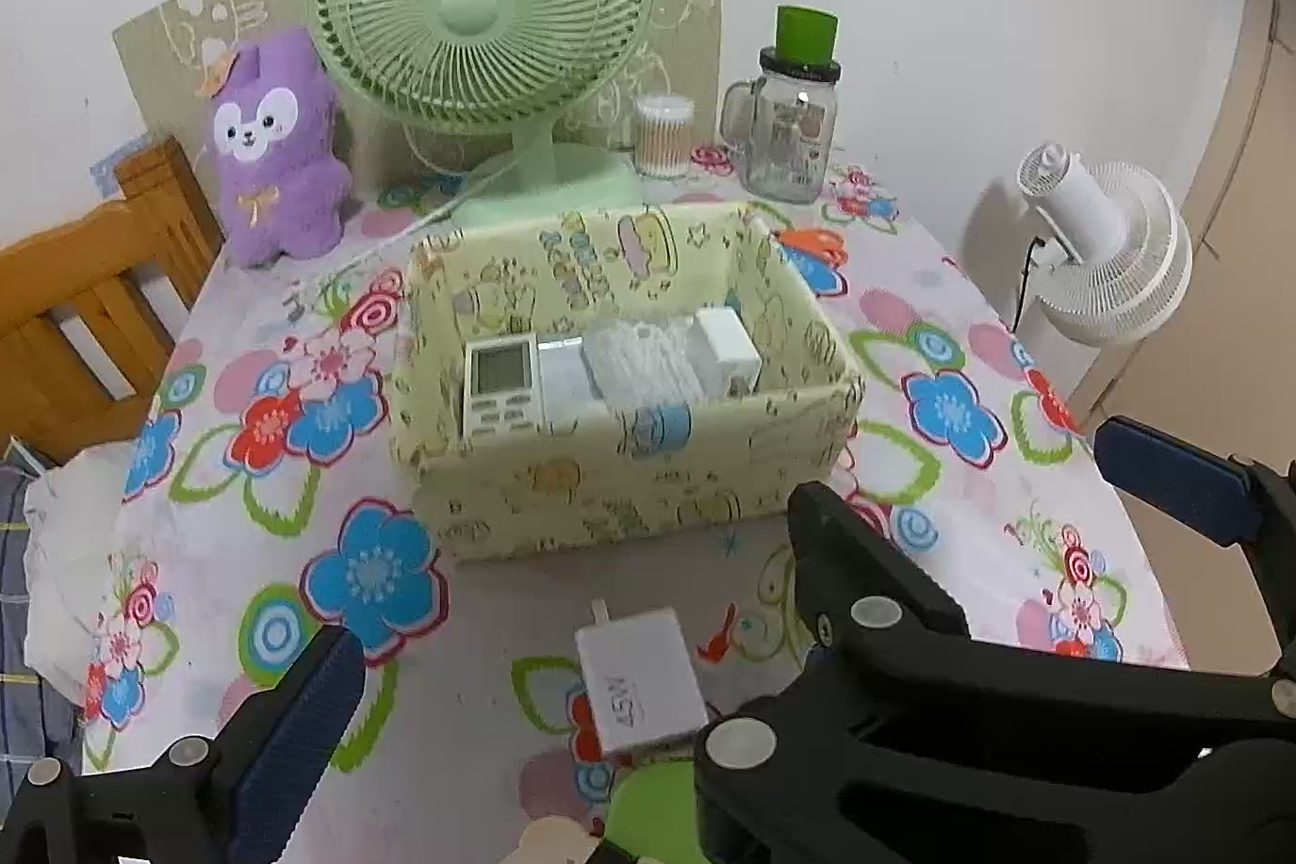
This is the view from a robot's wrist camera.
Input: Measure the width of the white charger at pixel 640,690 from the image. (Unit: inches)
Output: 1.9 in
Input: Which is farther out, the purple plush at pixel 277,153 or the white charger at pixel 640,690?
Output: the purple plush
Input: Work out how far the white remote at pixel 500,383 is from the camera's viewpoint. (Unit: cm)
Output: 32.5 cm
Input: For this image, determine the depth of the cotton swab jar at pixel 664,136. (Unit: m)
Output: 0.472 m
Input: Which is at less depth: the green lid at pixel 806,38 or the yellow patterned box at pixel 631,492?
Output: the yellow patterned box
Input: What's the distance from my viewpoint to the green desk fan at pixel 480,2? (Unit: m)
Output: 0.244 m
